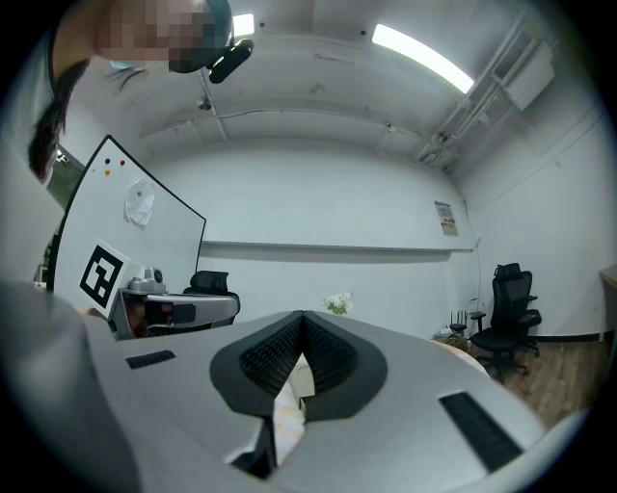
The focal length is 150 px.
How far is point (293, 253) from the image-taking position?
4.841 ft

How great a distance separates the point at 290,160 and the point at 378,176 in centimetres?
114.6

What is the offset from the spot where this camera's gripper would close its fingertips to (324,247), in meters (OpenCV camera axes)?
(0.181, 0.019, 1.317)

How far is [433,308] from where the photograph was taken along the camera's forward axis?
1.38 m

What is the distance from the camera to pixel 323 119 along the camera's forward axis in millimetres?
1545

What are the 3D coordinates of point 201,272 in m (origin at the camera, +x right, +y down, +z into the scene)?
(-0.821, 0.252, 0.969)

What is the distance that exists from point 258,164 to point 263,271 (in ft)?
4.19

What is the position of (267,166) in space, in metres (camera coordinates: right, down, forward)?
(-0.475, -0.906, 1.615)

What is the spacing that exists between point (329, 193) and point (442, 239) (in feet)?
5.33

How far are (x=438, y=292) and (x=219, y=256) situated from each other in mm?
2682

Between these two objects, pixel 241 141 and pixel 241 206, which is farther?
pixel 241 141

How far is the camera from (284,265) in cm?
143.7

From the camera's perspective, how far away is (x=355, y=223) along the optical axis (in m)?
1.47

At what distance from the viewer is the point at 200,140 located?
62.44 inches

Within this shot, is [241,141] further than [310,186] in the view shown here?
Yes

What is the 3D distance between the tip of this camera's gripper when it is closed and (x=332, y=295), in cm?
139.1

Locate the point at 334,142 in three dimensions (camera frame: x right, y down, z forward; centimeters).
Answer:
(39.0, -141.5, 182.6)

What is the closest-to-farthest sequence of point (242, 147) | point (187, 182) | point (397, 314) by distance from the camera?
1. point (397, 314)
2. point (187, 182)
3. point (242, 147)

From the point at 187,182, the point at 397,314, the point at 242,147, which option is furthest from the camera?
the point at 242,147

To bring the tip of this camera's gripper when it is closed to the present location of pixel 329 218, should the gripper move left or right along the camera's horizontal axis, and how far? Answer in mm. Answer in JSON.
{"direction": "right", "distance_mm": 237}

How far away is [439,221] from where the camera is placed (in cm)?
158.5

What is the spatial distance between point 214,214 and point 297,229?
3.021ft

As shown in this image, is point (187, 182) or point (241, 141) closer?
point (187, 182)

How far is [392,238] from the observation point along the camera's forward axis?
57.33 inches

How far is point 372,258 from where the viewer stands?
1518 millimetres

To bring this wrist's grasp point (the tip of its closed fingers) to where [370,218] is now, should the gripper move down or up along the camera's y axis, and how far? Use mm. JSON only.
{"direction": "up", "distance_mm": 301}

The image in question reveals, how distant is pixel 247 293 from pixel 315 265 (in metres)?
0.74
